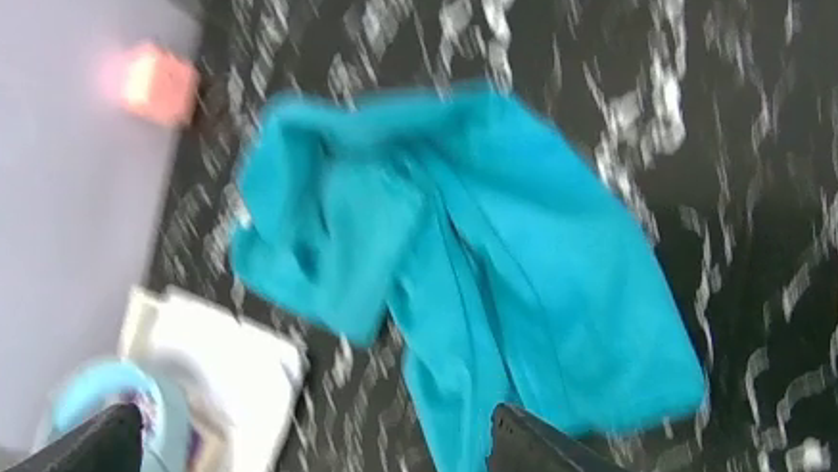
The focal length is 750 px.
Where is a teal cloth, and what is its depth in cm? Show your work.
Location: (447, 215)
Edge pixels: (297, 98), (612, 432)
Apparent size = sqrt((612 - 297)^2 + (432 - 98)^2) = 459 px
Real size ≈ 34.9 cm
Depth = focal length * real size / apparent size = 750 * 34.9 / 459 = 57.0 cm
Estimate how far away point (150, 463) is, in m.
0.656
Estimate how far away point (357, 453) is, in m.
0.639
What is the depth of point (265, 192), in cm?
65.5
